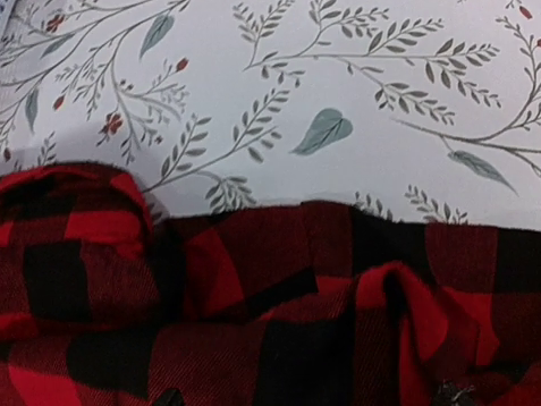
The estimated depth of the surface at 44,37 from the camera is 224 millimeters.
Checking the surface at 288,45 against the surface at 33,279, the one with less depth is the surface at 33,279.
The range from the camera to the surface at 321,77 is 190 millimeters.
